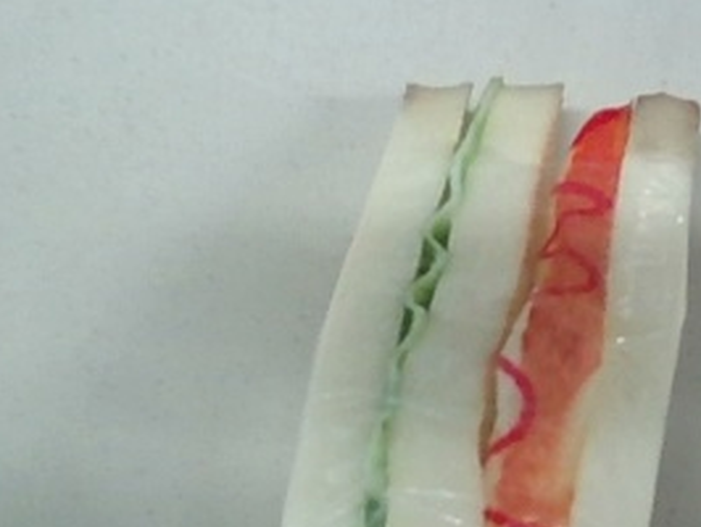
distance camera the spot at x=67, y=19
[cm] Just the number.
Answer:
20.7
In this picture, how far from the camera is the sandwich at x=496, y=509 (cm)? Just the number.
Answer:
12.0
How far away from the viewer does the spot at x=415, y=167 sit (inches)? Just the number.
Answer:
6.3
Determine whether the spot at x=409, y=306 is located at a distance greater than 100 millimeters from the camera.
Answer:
Yes
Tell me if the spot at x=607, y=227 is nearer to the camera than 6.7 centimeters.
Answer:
No
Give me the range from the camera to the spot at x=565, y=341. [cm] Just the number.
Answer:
13.2
